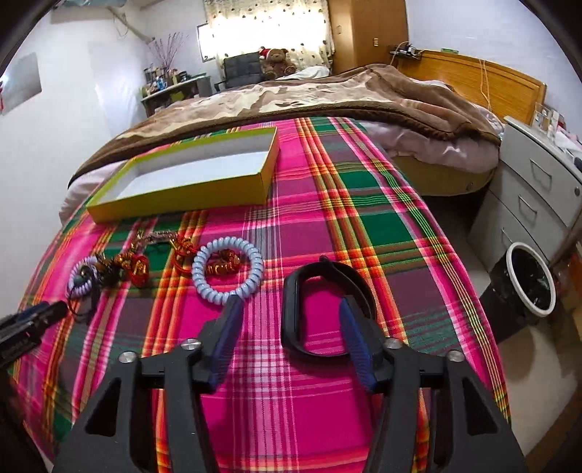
The actual distance between the surface at (358, 87) and the surface at (359, 300) is close to one hundred fifty-three centimetres.
The depth at the surface at (358, 87) is one hundred fifteen centimetres.
Looking through the camera, the surface at (222, 258) is about seventeen centimetres away.
Along the camera's viewing axis, the surface at (359, 300) is thirteen centimetres out.
Behind the surface at (244, 340), at a greater camera distance, sits the surface at (358, 249), by four centimetres.
Measured from the camera, the surface at (353, 77) is one hundred twenty-six centimetres away.
